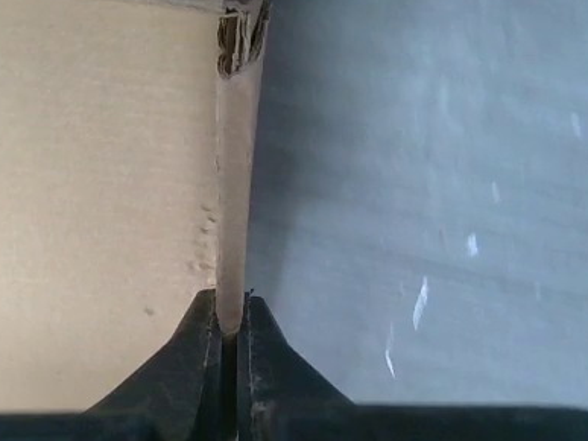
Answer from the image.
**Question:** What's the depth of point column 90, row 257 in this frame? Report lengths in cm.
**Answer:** 18 cm.

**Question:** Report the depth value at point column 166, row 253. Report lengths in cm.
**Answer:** It's about 18 cm away.

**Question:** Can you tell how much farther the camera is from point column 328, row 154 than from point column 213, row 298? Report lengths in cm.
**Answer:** It's 3 cm farther away.

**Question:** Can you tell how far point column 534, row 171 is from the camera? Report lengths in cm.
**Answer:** Roughly 16 cm from the viewpoint.

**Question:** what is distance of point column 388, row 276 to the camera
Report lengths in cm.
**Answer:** 18 cm or so.

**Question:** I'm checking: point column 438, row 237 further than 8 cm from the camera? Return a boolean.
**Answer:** True

